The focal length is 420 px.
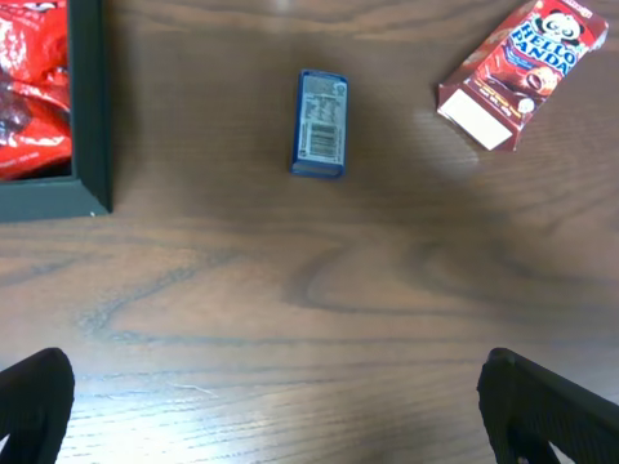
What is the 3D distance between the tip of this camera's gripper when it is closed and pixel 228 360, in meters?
0.205

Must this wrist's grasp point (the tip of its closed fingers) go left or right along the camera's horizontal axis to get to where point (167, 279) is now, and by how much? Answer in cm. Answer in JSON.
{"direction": "left", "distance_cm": 9.2}

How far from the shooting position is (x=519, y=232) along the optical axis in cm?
36.4

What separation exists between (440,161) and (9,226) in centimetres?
32.9

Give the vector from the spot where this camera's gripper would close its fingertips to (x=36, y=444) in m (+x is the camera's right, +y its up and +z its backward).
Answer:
(-0.046, -0.008, 0.015)

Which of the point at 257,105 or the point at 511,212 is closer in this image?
the point at 257,105

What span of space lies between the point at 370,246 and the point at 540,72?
0.634 ft

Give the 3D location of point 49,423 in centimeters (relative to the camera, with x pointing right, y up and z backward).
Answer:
(-5.4, -4.0, -8.3)

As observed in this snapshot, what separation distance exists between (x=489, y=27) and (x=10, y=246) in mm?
440

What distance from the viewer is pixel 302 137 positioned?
0.307 metres

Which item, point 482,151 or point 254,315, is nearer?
point 254,315

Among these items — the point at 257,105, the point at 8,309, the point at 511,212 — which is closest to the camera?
the point at 8,309

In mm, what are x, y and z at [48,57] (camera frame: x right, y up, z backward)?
(-176, 118, -265)

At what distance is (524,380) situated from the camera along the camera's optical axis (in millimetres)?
83

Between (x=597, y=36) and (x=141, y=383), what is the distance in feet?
1.466

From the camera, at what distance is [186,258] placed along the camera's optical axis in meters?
0.292

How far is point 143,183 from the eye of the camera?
29.4 centimetres

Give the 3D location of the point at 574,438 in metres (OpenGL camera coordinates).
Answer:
(0.042, -0.033, -0.071)

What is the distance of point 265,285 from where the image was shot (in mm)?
302

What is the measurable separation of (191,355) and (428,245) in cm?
19.9

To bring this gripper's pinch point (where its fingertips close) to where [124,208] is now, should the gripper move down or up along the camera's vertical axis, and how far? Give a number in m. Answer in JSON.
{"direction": "up", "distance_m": 0.051}

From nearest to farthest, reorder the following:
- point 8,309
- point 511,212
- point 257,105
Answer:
point 8,309
point 257,105
point 511,212

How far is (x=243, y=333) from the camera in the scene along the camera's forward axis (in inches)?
11.49

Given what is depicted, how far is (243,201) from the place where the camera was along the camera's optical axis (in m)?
0.310

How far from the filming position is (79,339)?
0.867ft

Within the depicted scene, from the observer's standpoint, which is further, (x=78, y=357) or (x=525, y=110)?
(x=525, y=110)

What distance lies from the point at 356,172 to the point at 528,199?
0.154 m
